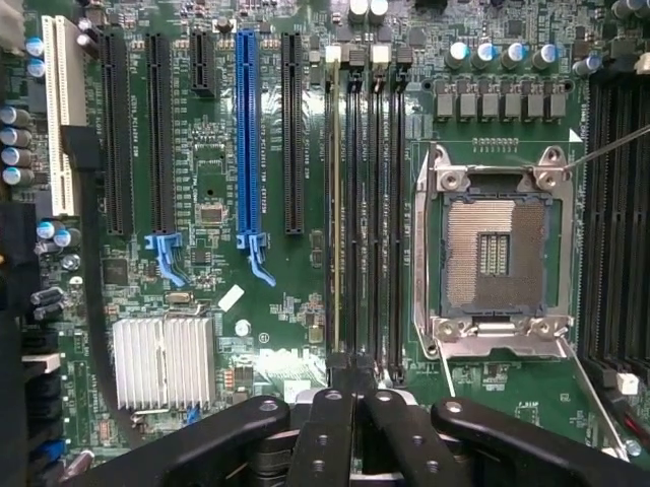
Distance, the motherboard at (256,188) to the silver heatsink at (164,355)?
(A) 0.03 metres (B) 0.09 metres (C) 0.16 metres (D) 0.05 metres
B
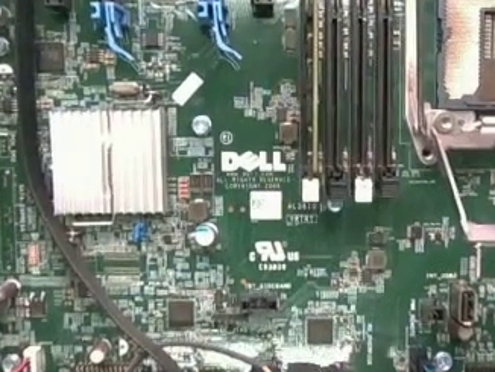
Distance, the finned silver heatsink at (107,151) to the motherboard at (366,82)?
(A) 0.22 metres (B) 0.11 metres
B
